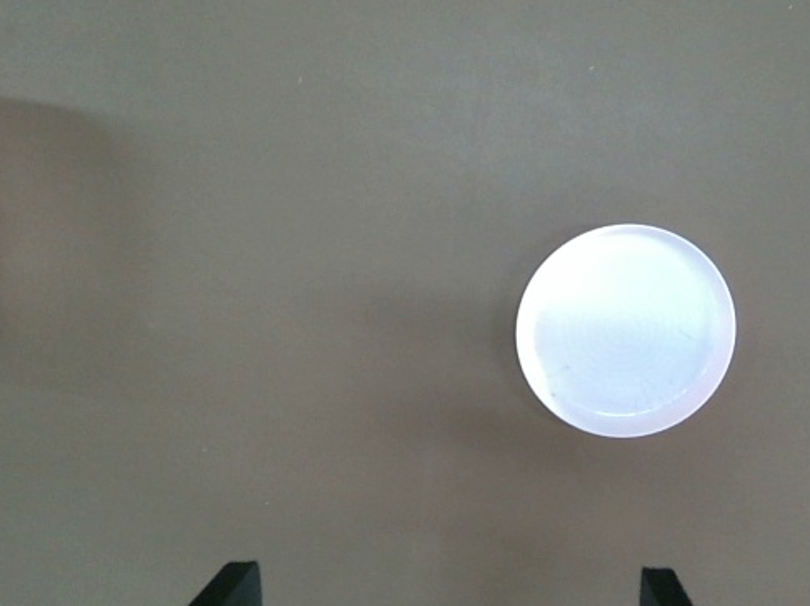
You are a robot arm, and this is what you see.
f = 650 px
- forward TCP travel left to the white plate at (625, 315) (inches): 15.9
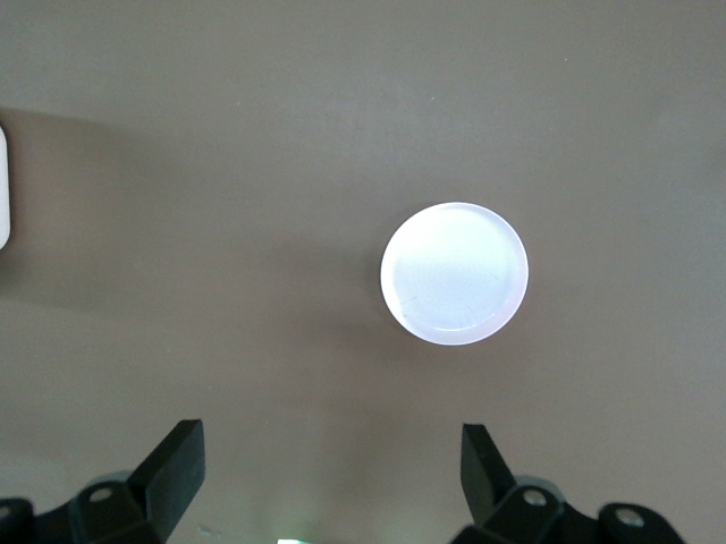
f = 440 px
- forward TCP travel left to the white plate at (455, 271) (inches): 16.2
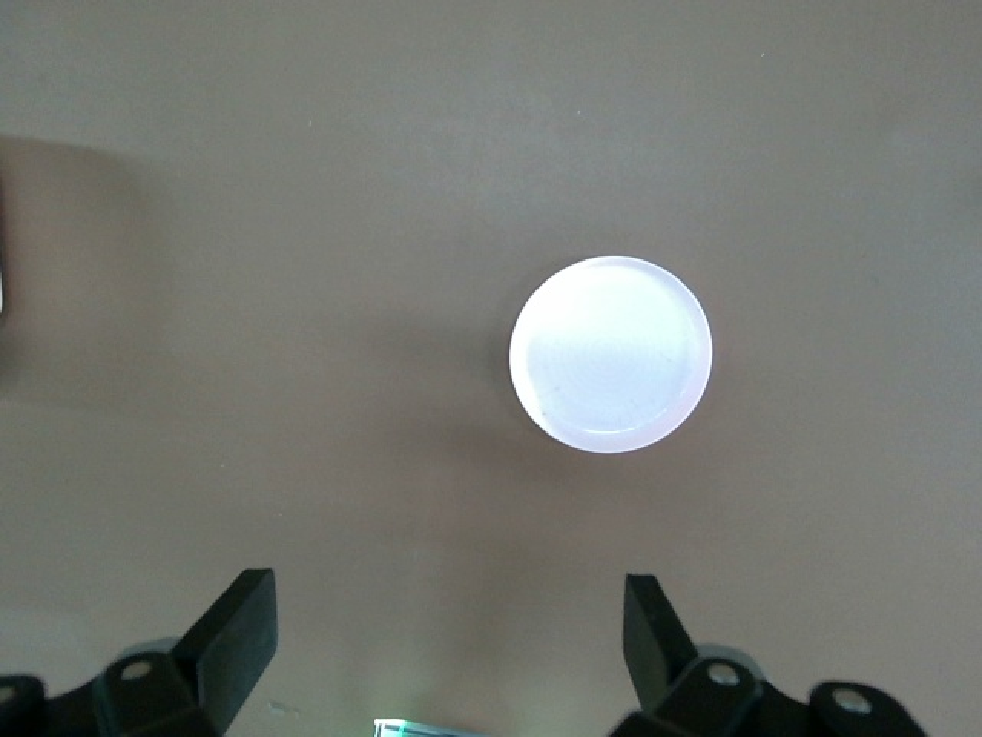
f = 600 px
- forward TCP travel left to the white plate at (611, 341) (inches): 15.9
